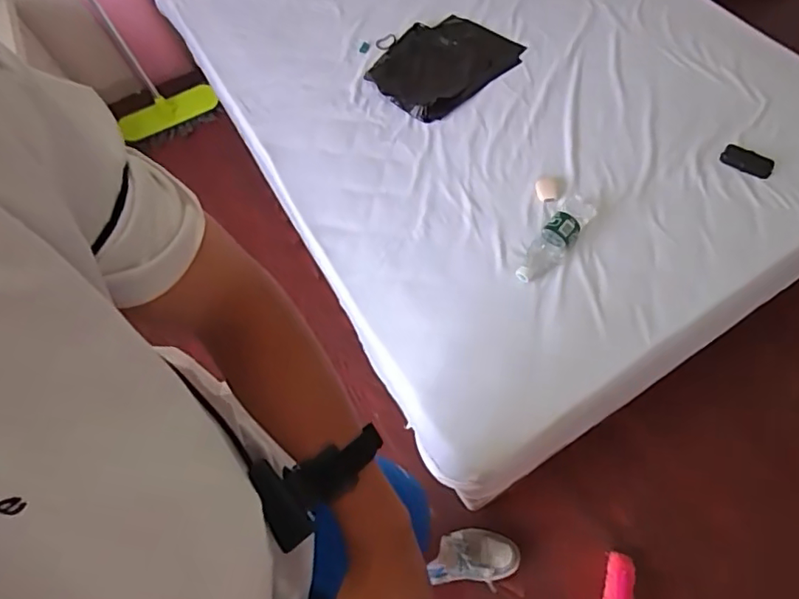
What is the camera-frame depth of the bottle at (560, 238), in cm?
115.2
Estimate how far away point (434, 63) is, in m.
1.449
